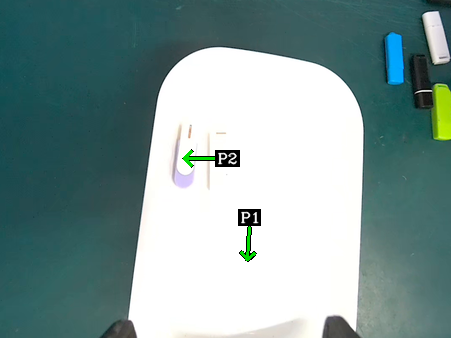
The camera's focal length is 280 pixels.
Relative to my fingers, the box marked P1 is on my right.
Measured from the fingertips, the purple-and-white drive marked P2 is 17 centimetres away.
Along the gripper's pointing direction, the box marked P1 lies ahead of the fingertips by 13 centimetres.
